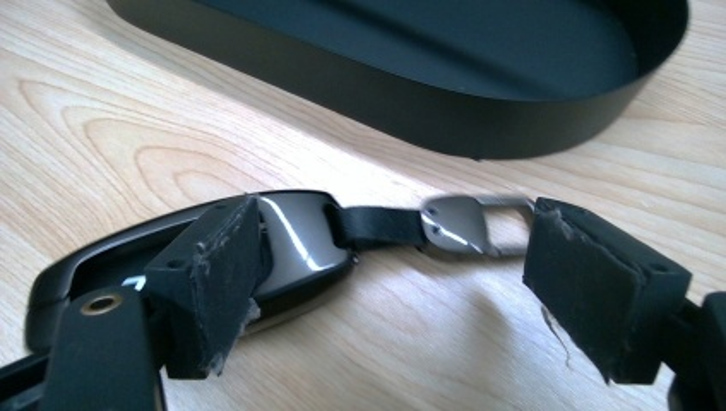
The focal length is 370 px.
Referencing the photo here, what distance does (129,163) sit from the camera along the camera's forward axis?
140 mm

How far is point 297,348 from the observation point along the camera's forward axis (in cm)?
10.6

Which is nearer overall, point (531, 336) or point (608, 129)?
point (531, 336)

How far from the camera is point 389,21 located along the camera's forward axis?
0.183 m

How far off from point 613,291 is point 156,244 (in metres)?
0.101

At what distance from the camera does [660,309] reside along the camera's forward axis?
62 mm

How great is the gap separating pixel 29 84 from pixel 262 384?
0.168 m

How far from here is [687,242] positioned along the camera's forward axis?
0.406 ft

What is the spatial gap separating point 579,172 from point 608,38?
87 mm

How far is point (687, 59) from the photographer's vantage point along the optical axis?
0.173 metres

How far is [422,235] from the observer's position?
11.5 cm

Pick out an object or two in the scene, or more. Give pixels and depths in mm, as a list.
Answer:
- short black strap [377,226]: 114 mm
- fob [295,244]: 99 mm
- silver metal clip [466,225]: 117 mm

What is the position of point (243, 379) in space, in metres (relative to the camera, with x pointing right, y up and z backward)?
(-0.032, -0.048, -0.101)

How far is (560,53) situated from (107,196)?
0.199m

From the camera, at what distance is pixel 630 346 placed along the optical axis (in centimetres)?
6.5

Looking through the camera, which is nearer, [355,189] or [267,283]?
[267,283]

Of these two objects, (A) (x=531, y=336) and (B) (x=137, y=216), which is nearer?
(A) (x=531, y=336)

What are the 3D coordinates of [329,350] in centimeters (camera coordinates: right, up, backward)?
(-0.9, -4.1, -10.5)
